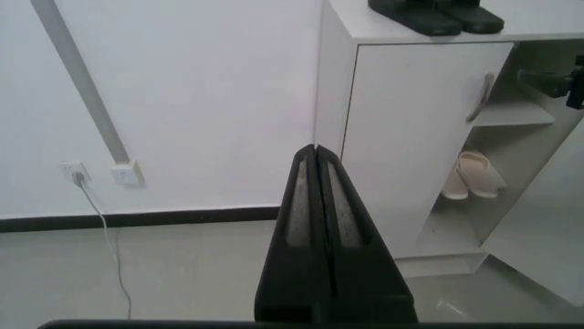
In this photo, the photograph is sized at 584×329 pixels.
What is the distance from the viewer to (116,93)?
79.9 cm

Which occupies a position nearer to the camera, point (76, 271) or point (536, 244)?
point (536, 244)

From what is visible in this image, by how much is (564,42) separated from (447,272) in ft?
2.563

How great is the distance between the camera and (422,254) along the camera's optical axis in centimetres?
93.9

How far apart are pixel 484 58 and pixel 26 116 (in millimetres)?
1116

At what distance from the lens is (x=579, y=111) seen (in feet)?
2.069

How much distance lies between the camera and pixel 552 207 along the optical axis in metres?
0.744

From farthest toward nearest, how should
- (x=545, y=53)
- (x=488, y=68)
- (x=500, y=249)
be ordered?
(x=500, y=249) > (x=545, y=53) > (x=488, y=68)

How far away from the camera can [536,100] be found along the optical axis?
74.2 centimetres

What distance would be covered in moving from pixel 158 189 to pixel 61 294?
0.460 meters

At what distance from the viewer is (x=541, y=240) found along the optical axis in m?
0.806

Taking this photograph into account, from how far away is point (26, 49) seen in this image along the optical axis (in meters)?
0.707

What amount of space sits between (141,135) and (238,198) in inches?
15.55

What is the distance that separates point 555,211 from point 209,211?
3.445 feet

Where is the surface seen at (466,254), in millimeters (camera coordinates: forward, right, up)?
(1035, 618, -308)

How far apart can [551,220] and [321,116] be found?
657 millimetres

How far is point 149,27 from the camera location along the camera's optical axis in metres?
0.703

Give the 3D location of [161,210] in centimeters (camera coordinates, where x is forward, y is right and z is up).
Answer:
(110.8, -48.7, -16.3)

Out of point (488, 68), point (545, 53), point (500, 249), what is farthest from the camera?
point (500, 249)

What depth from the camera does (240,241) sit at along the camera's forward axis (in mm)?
1114

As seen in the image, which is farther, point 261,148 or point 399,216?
point 261,148

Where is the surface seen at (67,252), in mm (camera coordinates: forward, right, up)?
(1066, -811, -312)

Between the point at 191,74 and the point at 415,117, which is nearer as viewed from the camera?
the point at 415,117
